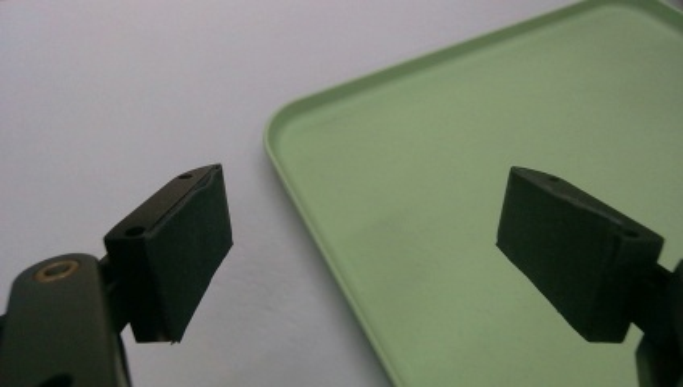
Query: At what distance from the camera does pixel column 537, row 336 appear? No need to be exact.
Result: roughly 17 cm
Query: Distance from pixel column 537, row 237 to pixel column 625, row 168? No need to be exact.
Result: roughly 20 cm
Query: camera to pixel column 582, row 123 distance pls
No need to be exact.
Result: roughly 25 cm
Query: What's the distance to pixel column 537, row 237 from the camera position? No need to be exact.
Result: roughly 9 cm
Query: Where along the depth axis is pixel column 321, row 166, counting from the camera? No need to be exact.
Result: roughly 22 cm
